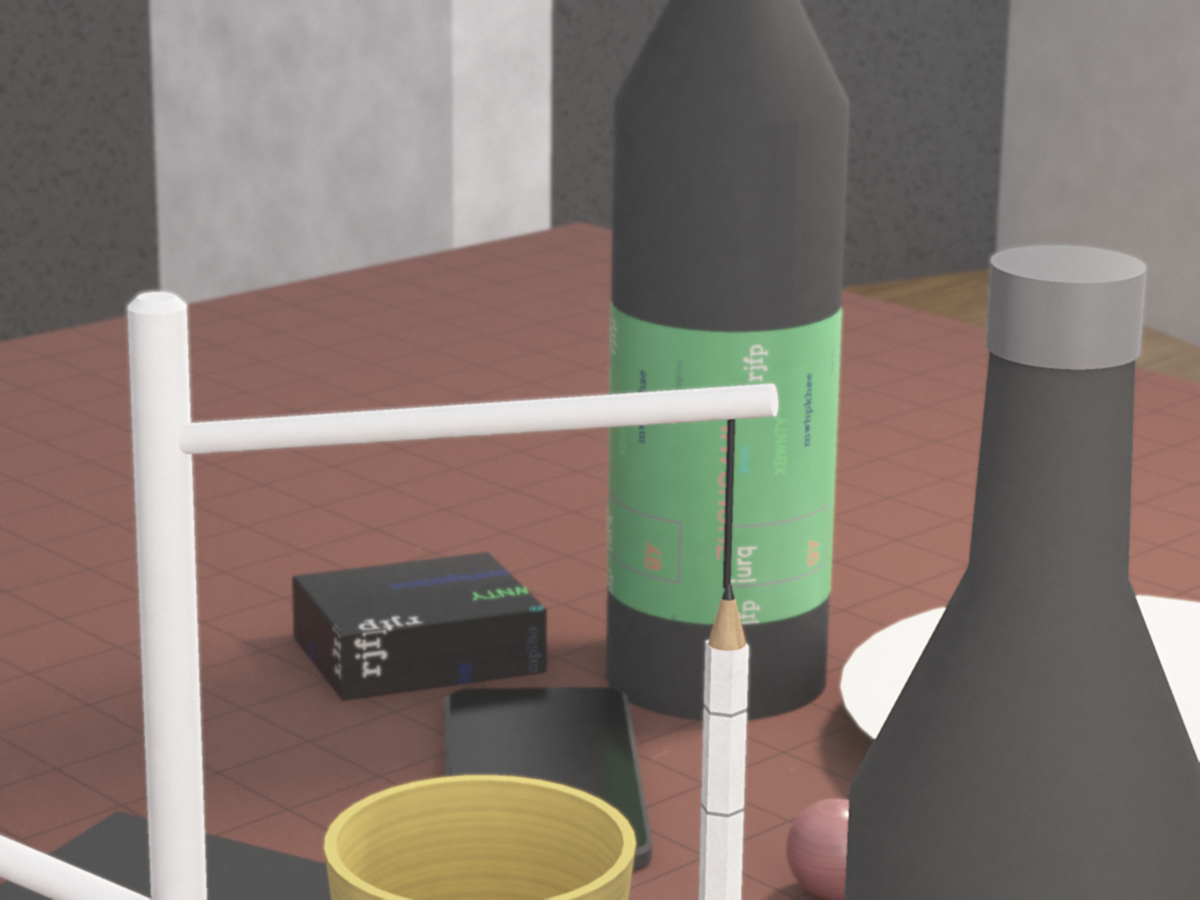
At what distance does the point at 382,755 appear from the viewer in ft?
3.465

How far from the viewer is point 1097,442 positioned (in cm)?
54.8

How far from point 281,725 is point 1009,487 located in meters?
0.573

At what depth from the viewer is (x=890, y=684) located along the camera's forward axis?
1085 millimetres

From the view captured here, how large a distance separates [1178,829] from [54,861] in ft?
0.765

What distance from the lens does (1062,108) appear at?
472.1cm

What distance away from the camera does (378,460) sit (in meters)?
1.388

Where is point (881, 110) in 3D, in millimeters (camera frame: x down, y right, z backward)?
(-568, 471, -4748)

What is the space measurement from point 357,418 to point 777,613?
55.0 centimetres

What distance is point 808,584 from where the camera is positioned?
3.571 ft

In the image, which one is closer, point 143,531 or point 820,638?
point 143,531

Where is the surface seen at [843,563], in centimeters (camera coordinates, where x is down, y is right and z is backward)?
(5.0, 10.8, -125.8)

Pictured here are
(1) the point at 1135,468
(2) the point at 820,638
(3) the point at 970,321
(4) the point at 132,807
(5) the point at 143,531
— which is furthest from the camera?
(3) the point at 970,321

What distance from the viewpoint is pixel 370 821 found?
0.752m

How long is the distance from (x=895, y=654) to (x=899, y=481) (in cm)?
27.0

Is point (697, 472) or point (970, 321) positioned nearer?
point (697, 472)

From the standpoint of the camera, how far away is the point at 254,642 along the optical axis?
3.809 ft
